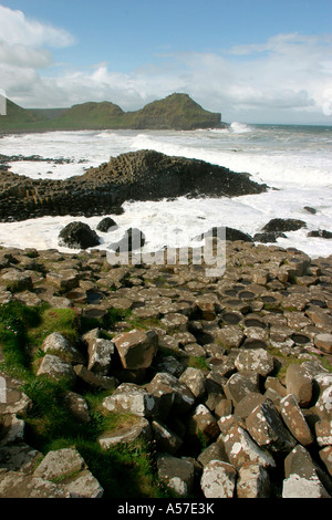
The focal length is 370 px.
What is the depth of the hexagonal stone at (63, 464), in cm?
276.0
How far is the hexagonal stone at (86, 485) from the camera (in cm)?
257.4
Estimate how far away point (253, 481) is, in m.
3.133
